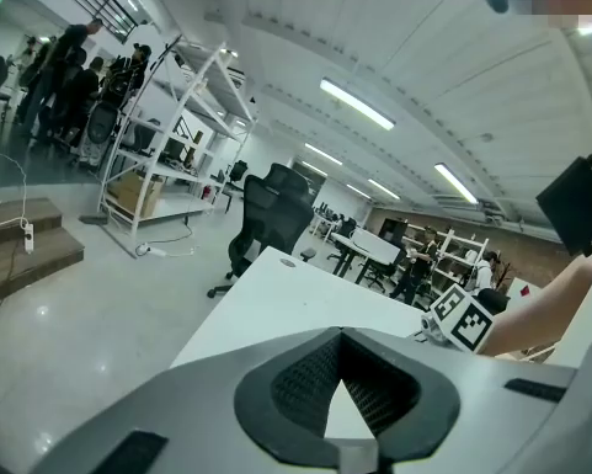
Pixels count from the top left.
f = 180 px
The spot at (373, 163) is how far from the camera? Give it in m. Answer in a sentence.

In this image, the depth of the spot at (373, 163) is roughly 4.47 meters.

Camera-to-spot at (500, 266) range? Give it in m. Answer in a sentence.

The estimated depth of the spot at (500, 266) from the camera is 2.15 meters.

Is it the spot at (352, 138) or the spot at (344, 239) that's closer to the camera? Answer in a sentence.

When the spot at (352, 138) and the spot at (344, 239) are compared by distance to the camera, the closer is the spot at (344, 239).

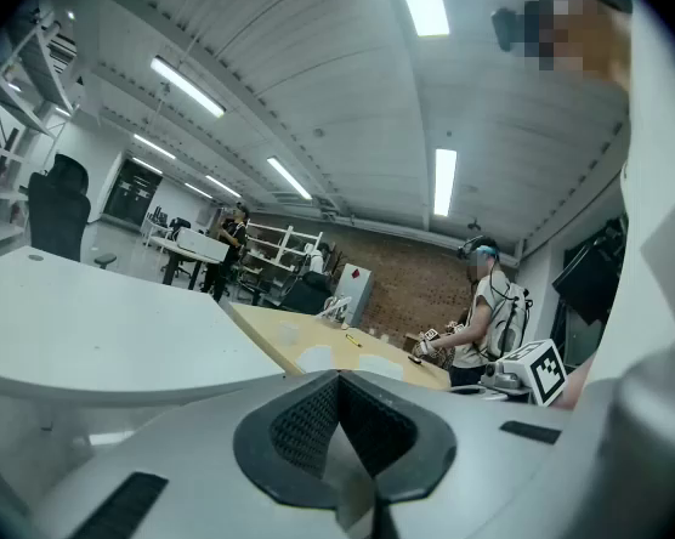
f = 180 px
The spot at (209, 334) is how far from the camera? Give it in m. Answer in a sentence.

In this image, the depth of the spot at (209, 334) is roughly 0.43 meters.

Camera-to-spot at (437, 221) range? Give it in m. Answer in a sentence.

The estimated depth of the spot at (437, 221) from the camera is 3.21 meters.

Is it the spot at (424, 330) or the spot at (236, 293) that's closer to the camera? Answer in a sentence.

When the spot at (424, 330) and the spot at (236, 293) are compared by distance to the camera, the closer is the spot at (424, 330).

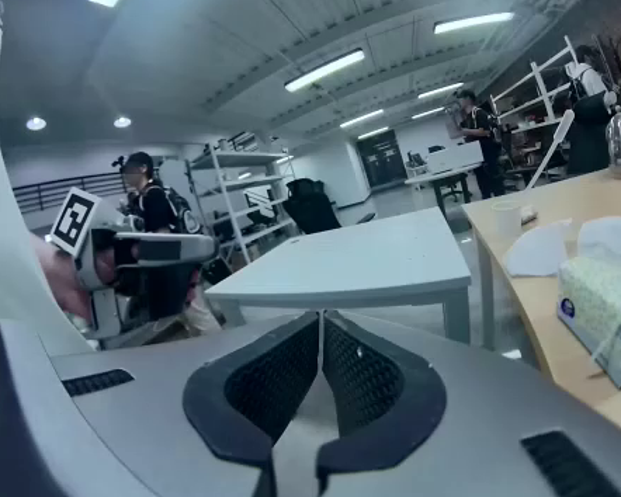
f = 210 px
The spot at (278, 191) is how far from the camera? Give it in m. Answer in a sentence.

In this image, the depth of the spot at (278, 191) is roughly 4.37 meters.

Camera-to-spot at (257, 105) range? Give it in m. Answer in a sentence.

The estimated depth of the spot at (257, 105) from the camera is 3.43 meters.

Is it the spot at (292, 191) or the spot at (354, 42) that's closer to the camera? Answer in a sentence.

When the spot at (292, 191) and the spot at (354, 42) are compared by distance to the camera, the closer is the spot at (292, 191).

